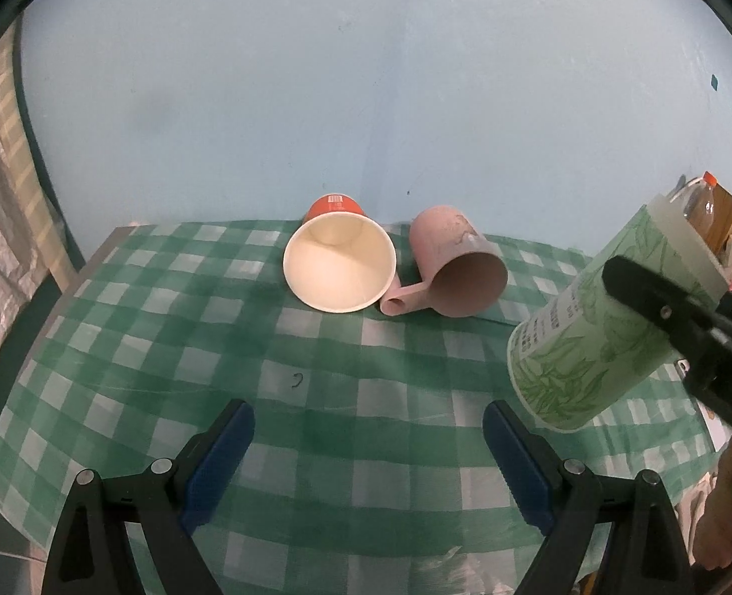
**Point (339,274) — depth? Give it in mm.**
~283 mm

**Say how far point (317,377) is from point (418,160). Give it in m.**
~0.264 m

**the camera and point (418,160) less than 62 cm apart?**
yes

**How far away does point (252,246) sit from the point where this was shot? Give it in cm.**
~32.0 cm

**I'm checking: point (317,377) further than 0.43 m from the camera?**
no

